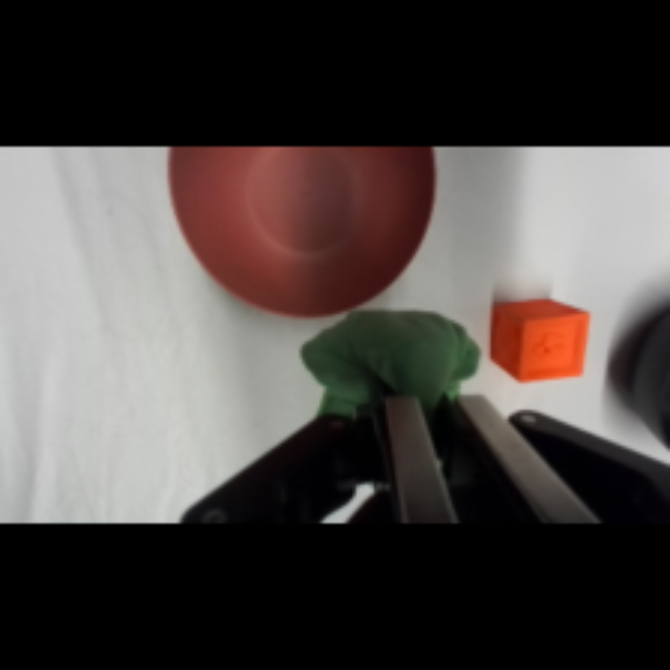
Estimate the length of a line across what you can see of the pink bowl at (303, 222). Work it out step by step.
Physical span ≈ 16.4 cm
Edges: (183, 231), (423, 231)
Span in pixels = 423 - 183 = 240 px
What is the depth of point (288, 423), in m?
0.36
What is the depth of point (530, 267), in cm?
32.6
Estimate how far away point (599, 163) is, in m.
0.30
